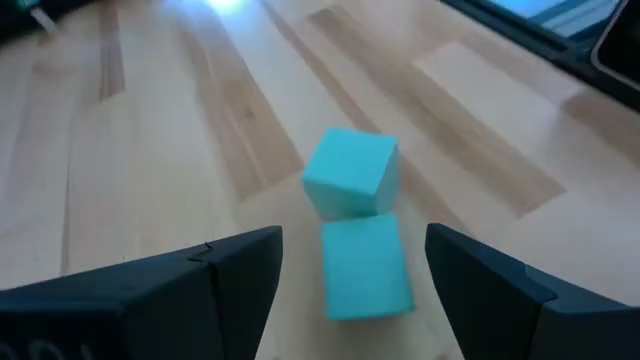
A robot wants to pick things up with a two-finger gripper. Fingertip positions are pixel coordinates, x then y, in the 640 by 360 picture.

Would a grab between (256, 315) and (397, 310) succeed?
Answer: No

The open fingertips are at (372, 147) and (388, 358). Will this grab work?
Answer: Yes

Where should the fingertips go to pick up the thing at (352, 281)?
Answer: [[294, 238], [428, 228]]

